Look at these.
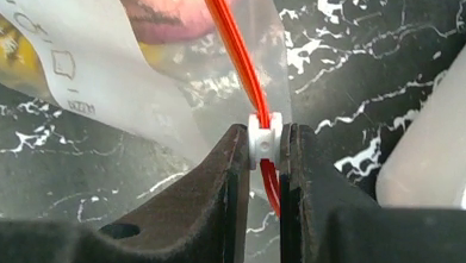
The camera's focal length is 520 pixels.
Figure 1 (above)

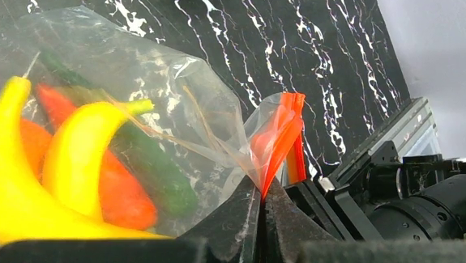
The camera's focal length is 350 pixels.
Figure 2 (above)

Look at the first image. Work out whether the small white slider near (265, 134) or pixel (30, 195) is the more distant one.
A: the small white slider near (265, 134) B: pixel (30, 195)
B
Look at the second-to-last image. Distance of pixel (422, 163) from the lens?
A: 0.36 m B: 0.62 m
A
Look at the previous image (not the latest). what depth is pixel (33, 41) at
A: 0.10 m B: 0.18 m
B
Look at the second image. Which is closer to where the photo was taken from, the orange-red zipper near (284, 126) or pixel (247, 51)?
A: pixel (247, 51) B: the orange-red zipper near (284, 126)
B
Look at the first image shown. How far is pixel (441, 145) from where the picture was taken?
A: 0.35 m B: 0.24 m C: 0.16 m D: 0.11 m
A
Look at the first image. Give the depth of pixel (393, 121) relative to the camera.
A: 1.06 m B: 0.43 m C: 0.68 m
B
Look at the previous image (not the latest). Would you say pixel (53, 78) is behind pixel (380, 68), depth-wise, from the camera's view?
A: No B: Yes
A
